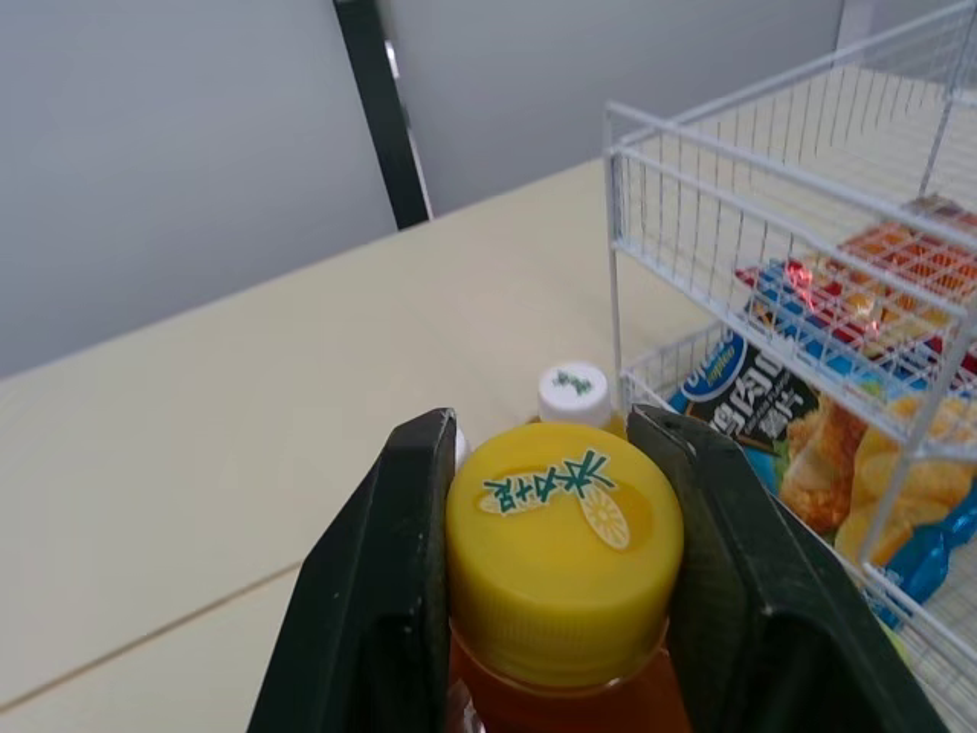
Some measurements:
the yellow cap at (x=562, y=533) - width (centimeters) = 2.8
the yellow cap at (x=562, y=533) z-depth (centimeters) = 7.3
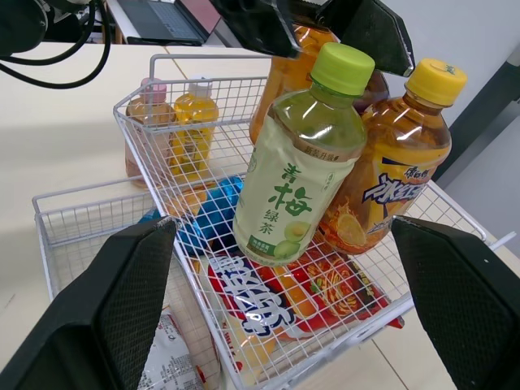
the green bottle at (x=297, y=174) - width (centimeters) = 5.7
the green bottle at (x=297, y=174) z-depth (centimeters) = 17.6
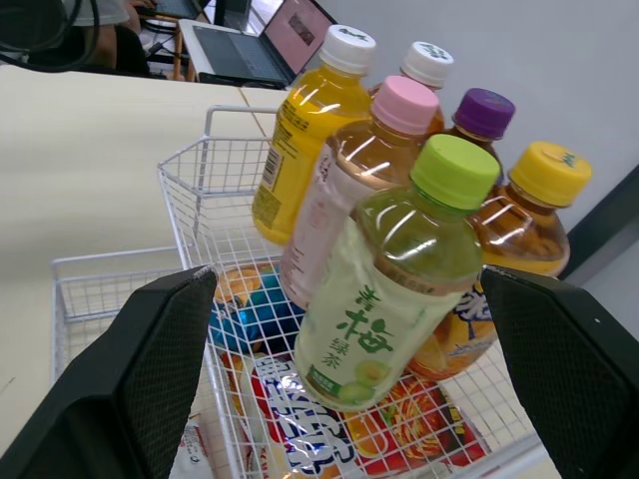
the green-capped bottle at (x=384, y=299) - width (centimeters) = 5.7
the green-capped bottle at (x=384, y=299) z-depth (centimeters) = 16.1
